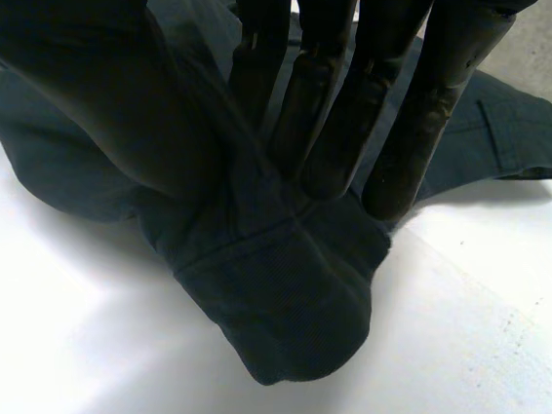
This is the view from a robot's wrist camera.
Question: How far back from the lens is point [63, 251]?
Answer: ~157 millimetres

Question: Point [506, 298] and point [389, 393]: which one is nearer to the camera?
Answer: point [389, 393]

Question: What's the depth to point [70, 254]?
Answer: ~157 millimetres

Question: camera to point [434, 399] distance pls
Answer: ~150 millimetres

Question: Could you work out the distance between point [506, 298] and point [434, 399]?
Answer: ~91 millimetres

